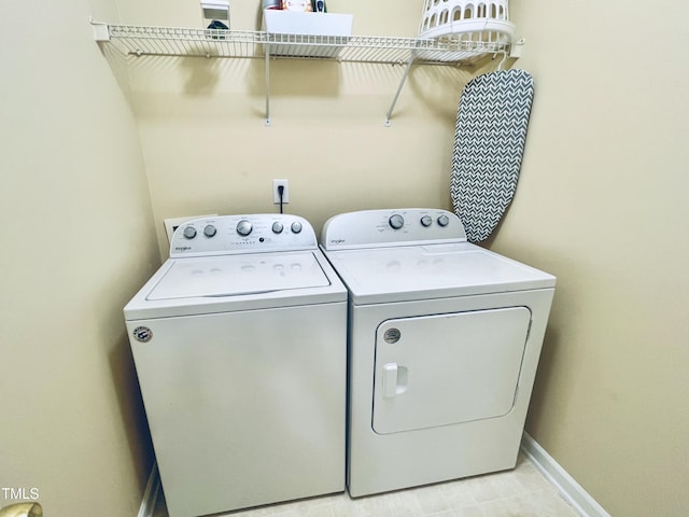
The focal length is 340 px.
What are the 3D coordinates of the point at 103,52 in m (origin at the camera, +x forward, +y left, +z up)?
(1.22, 0.85, 0.73)

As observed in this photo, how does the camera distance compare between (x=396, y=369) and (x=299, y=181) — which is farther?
(x=299, y=181)

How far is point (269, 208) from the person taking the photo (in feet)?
5.73

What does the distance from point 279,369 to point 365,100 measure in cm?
131

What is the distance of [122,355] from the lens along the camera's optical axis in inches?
47.4

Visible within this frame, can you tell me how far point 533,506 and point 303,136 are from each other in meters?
1.87

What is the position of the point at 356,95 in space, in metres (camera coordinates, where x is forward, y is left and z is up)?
(1.68, -0.06, 0.80)

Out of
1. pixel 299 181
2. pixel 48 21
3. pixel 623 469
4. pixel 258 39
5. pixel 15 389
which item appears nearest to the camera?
pixel 15 389

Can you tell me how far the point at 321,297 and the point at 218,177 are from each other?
93 cm

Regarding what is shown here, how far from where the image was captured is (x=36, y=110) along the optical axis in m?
0.83

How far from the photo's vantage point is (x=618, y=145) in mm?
1105

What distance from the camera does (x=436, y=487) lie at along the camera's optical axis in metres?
1.45

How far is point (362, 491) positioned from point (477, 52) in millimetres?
1866

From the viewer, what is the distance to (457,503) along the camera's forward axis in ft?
4.52

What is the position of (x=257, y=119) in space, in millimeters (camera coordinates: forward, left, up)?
(1612, 406, 654)

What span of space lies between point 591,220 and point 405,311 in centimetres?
74

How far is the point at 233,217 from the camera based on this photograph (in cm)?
152

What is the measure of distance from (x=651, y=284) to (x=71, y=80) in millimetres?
1819

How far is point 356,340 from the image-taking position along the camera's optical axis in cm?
114

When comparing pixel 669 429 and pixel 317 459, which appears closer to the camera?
pixel 669 429

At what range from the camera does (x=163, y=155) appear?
1563 millimetres

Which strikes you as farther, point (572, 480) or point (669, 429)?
point (572, 480)

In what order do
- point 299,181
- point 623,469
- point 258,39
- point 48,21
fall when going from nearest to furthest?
point 48,21
point 623,469
point 258,39
point 299,181
